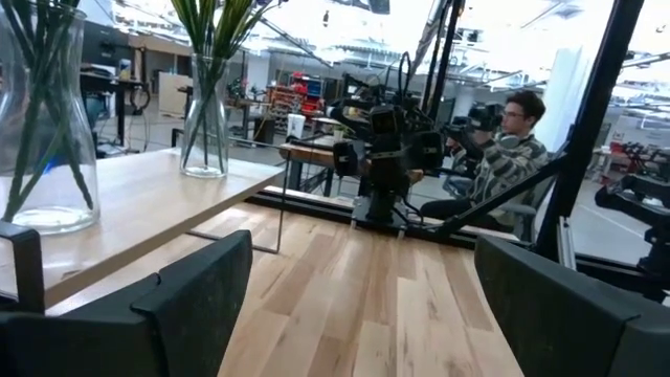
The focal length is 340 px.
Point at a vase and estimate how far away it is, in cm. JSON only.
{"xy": [205, 129], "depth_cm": 41.4}
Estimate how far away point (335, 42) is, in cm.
434.2
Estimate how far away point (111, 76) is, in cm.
325.6
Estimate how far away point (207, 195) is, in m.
0.36
